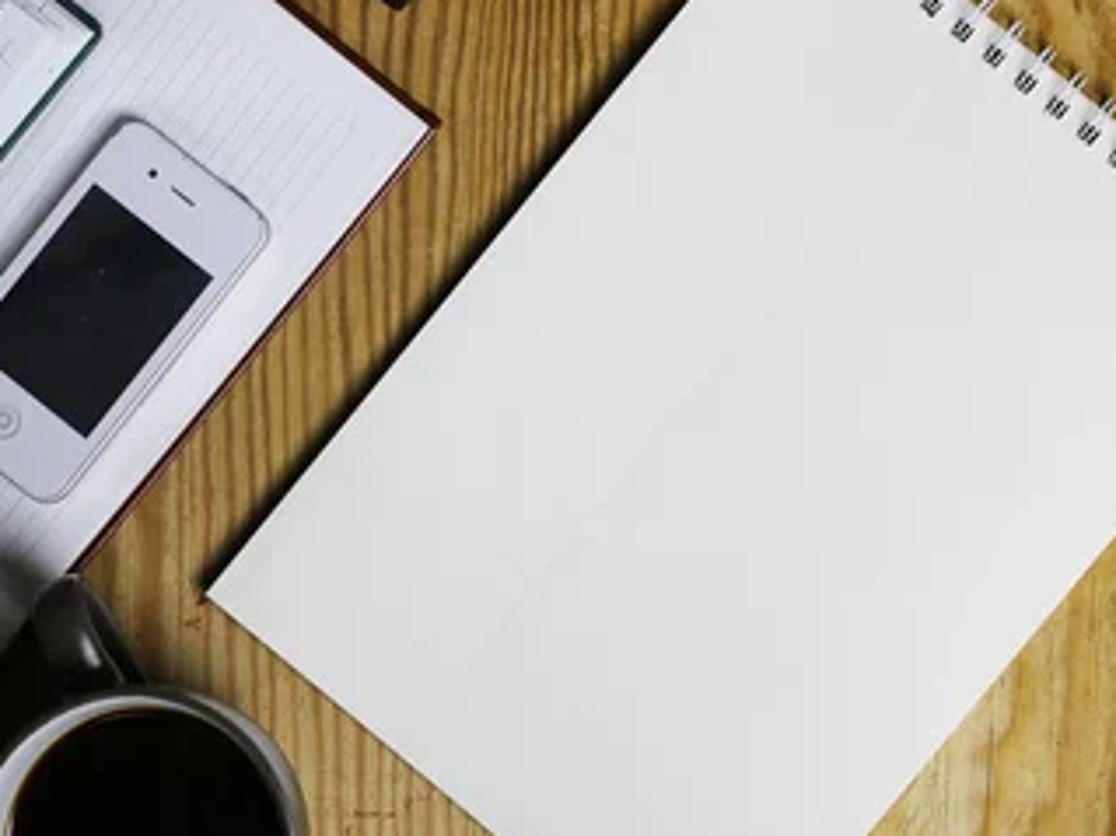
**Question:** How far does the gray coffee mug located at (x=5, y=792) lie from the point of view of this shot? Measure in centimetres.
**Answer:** Approximately 70.0 cm.

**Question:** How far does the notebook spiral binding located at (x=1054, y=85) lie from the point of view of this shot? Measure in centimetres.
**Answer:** Approximately 76.6 cm.

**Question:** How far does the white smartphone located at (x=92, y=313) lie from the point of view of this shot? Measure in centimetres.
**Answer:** Approximately 75.4 cm.

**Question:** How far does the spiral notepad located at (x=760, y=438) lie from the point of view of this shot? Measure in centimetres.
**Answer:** Approximately 77.0 cm.

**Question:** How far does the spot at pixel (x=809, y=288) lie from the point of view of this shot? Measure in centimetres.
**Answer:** Approximately 76.8 cm.

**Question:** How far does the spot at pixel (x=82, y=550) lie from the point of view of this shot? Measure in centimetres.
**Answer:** Approximately 76.3 cm.

